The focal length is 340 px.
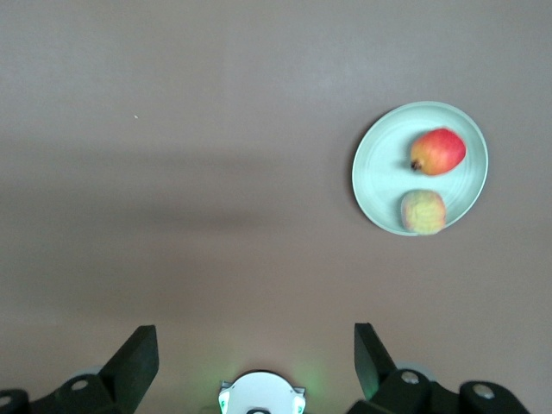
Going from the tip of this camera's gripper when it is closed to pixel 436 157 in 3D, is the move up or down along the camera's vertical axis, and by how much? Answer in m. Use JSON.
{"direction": "up", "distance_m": 0.138}

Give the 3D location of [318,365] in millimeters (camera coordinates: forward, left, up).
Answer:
(698, -85, -330)

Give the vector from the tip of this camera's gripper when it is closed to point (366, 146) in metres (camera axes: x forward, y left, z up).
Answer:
(0.392, -0.159, 0.163)

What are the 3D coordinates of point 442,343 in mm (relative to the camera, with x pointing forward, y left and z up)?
(669, -333, -274)

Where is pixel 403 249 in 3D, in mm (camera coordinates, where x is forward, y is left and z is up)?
(617, -232, -77)

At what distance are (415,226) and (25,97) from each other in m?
0.696

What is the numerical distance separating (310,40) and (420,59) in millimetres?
177

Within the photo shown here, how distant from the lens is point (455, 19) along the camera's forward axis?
0.503 m

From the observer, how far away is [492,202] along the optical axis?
0.583 meters

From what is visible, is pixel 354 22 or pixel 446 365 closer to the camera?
pixel 354 22

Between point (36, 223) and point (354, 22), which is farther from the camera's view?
point (36, 223)

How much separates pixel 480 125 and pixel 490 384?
56.0 cm

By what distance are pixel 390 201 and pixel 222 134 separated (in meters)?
0.315

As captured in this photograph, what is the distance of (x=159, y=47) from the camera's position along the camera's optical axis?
536 millimetres

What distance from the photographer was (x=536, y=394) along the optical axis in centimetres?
69.3

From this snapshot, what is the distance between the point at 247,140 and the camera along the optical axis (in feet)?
1.877

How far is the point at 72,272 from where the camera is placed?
66.2 cm

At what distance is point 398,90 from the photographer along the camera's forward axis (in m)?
0.539

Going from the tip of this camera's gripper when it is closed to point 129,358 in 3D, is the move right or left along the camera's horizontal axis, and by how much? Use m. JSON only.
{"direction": "left", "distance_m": 0.044}

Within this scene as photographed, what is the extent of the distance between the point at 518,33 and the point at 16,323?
107.3 cm

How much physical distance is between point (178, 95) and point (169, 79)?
0.028m

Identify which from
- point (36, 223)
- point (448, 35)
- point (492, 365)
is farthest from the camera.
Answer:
point (492, 365)

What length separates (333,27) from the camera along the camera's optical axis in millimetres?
515

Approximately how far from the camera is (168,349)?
705mm

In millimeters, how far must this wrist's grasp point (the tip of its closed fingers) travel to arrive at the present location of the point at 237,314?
535

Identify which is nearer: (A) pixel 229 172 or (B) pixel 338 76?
(B) pixel 338 76

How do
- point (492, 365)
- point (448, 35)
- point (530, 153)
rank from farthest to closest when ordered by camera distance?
1. point (492, 365)
2. point (530, 153)
3. point (448, 35)
